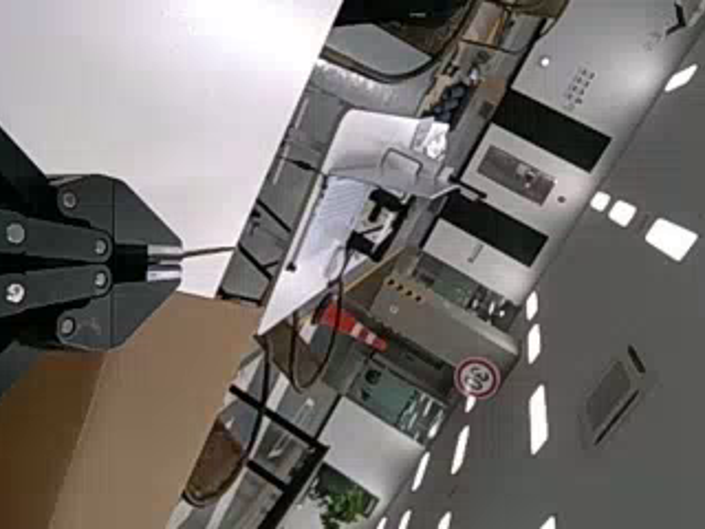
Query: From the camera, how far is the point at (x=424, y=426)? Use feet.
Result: 40.7
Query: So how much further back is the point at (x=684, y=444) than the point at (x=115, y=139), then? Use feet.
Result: 7.8
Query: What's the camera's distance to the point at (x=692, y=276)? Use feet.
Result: 12.3
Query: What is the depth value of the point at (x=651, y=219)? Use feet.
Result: 18.2
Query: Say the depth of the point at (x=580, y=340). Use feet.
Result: 18.2
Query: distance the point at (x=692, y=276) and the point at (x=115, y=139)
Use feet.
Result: 14.8
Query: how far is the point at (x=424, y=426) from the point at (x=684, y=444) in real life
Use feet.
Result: 33.4
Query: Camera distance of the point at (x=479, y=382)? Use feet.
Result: 16.1
